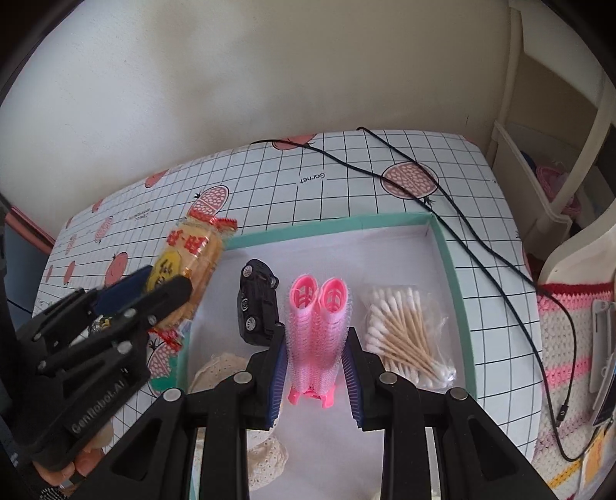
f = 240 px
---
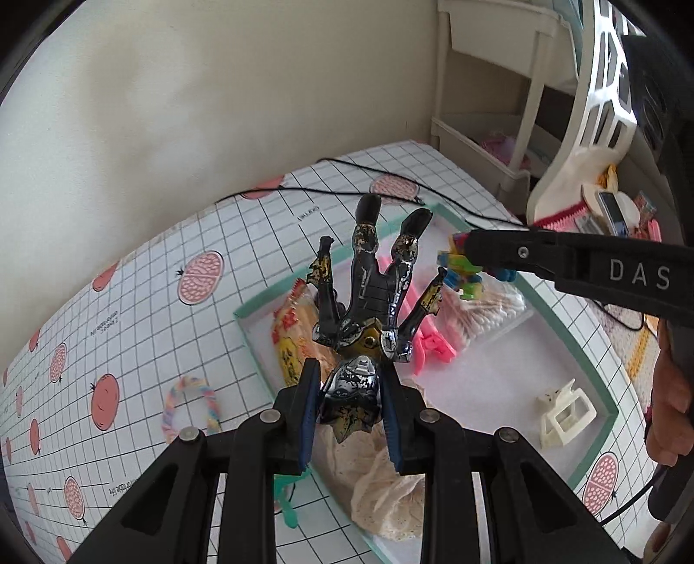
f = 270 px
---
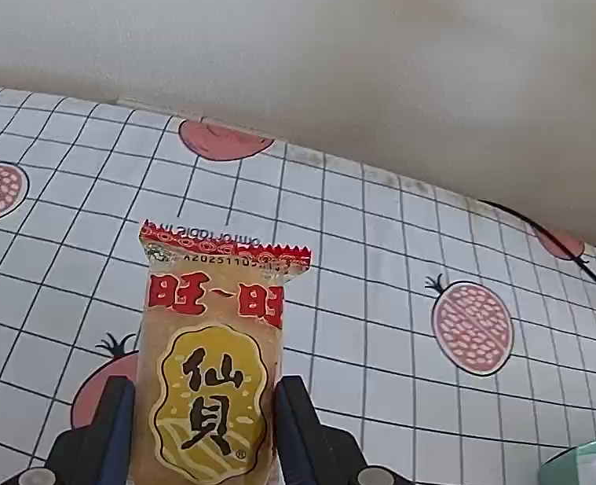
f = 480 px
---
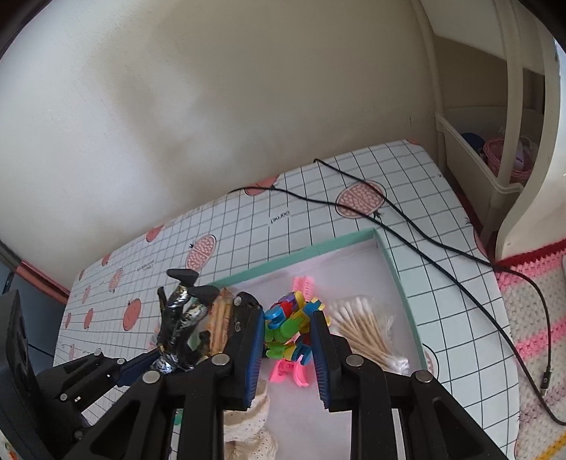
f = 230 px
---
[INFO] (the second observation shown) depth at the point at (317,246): 10.8 in
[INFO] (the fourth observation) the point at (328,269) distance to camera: 9.4 in
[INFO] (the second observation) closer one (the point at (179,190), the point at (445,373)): The point at (445,373)
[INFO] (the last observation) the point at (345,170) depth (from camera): 12.9 in
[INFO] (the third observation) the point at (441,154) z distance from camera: 17.2 in
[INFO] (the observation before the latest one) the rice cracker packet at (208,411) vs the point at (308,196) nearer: The rice cracker packet at (208,411)
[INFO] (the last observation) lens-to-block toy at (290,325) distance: 4.9 in
